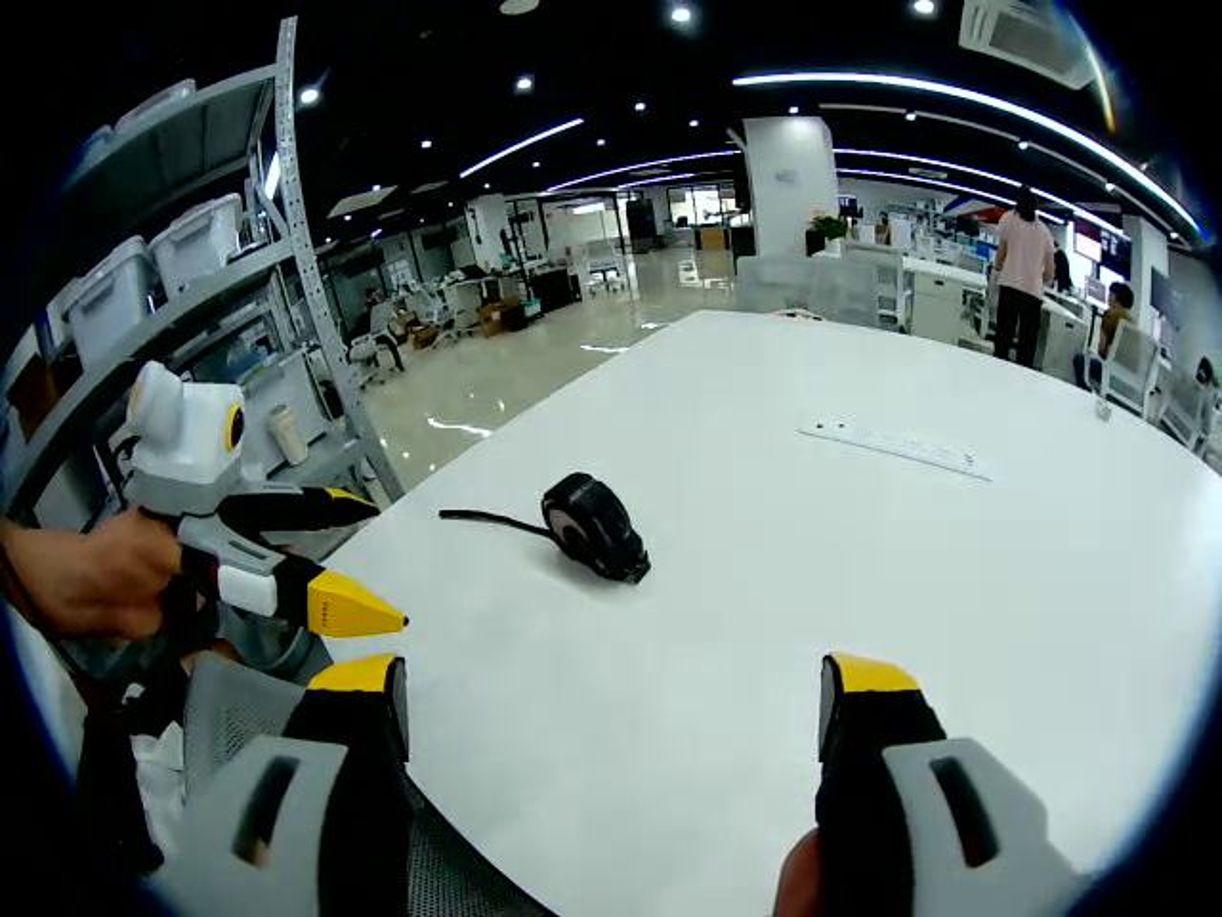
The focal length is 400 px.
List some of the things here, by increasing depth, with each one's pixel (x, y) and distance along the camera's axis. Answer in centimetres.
1. black tape measure: [583, 516]; 33.5 cm
2. white power strip: [959, 461]; 40.0 cm
3. grey metal shelf: [337, 451]; 82.9 cm
4. white office chair: [844, 289]; 94.1 cm
5. white office chair: [764, 283]; 104.6 cm
6. white office chair: [892, 295]; 220.0 cm
7. green potted plant: [821, 230]; 300.6 cm
8. white office chair: [363, 350]; 369.3 cm
9. cardboard box: [491, 323]; 438.2 cm

